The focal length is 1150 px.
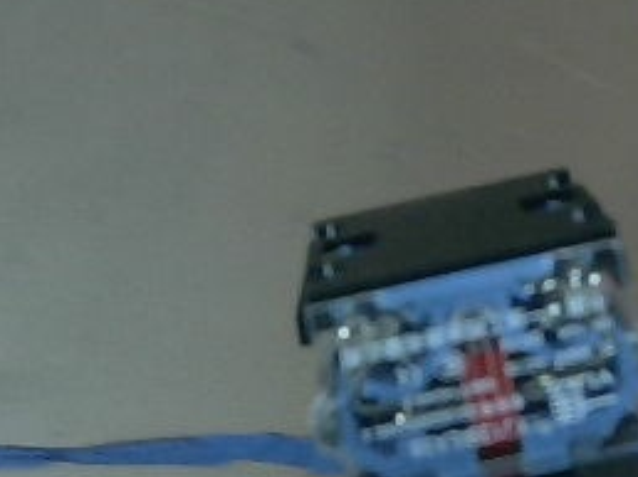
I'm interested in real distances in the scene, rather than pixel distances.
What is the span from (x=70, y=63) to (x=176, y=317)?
0.08m

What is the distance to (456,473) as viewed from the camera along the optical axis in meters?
0.12

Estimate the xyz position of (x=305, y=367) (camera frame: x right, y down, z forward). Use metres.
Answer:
(-0.004, 0.038, 0.344)

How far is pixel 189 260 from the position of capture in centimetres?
33.8

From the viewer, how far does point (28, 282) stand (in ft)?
1.11

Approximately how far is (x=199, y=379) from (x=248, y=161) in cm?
6.6

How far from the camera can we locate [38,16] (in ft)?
1.07

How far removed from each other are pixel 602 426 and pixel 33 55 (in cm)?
24.6

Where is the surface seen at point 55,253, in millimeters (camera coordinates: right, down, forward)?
(-74, 4, 338)

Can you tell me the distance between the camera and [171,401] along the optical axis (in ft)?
1.14

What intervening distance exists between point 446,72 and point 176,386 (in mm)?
121

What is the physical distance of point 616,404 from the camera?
0.379 ft

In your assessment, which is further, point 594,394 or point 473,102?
point 473,102

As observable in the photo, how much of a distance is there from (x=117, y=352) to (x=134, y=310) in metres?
0.01

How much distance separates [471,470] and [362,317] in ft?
0.06

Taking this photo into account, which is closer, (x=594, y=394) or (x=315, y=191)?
(x=594, y=394)

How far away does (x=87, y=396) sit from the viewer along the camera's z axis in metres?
0.35

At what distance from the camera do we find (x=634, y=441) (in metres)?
0.12

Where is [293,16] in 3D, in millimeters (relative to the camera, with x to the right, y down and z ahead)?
(-7, -62, 325)

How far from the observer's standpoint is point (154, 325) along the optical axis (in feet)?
1.12
